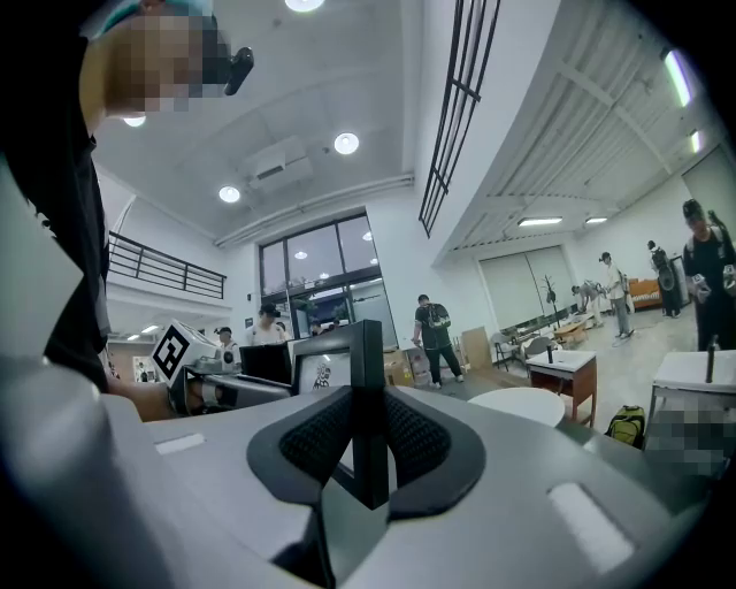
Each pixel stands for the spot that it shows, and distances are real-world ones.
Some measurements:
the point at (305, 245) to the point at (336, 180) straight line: 6.6 feet
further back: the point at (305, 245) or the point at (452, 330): the point at (305, 245)
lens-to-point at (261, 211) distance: 14.2 feet
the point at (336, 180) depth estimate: 13.3 feet
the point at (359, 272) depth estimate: 14.3 feet
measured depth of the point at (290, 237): 15.9 feet
